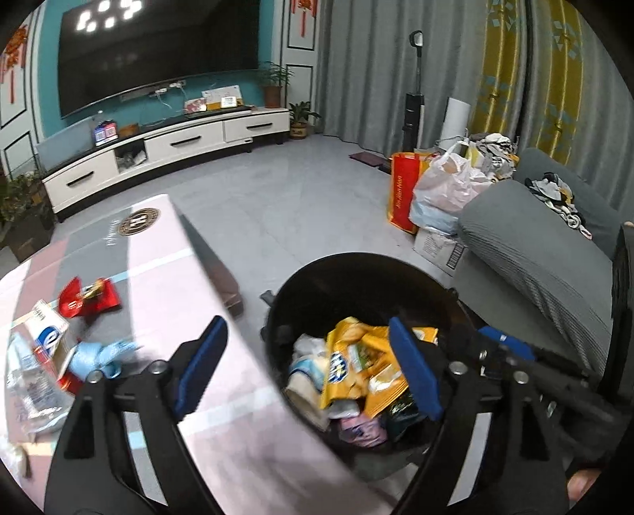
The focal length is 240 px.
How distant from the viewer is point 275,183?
1.42 metres

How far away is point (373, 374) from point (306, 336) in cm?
12.0

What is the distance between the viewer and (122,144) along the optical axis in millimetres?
1150

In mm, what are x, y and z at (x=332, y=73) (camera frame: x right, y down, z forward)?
(254, -1823, 1943)

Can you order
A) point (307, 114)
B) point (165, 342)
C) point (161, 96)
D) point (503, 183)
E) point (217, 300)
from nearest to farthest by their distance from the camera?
1. point (165, 342)
2. point (217, 300)
3. point (503, 183)
4. point (161, 96)
5. point (307, 114)

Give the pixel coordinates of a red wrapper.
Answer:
(89, 297)

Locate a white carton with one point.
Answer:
(46, 333)

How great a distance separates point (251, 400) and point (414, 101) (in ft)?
5.74

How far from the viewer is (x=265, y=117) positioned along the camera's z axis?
5.778ft

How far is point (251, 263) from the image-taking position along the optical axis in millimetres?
897

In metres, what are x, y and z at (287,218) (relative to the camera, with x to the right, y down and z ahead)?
(-0.092, -0.173, 1.135)

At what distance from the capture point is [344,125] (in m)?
2.20

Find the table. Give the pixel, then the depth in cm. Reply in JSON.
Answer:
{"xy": [167, 285], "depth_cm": 24.9}

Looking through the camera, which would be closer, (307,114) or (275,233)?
(275,233)

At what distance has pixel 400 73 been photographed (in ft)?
4.72

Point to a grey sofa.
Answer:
(535, 246)

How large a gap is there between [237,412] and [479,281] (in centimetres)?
66.5

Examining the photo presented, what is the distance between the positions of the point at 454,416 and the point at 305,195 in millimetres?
1314

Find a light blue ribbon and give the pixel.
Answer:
[99,355]

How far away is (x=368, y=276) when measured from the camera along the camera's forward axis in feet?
0.99

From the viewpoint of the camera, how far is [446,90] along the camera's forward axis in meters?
1.24

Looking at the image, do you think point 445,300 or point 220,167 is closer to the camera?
point 445,300

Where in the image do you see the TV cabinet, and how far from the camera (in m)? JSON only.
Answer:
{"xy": [167, 147], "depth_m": 1.392}
